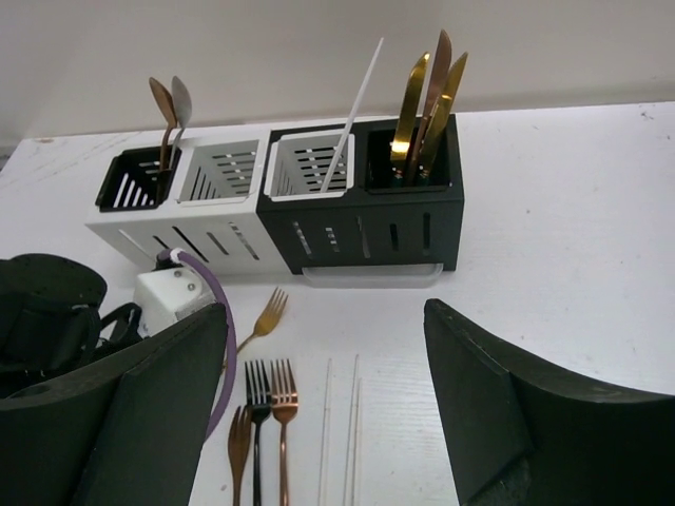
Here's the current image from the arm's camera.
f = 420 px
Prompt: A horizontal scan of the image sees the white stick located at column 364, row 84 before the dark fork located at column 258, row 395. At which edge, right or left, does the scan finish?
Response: left

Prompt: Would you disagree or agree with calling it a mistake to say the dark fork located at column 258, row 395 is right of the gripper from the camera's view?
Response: agree

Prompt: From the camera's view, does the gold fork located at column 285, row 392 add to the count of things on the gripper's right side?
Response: no

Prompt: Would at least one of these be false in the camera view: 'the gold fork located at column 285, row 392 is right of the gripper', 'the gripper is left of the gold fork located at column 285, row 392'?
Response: yes

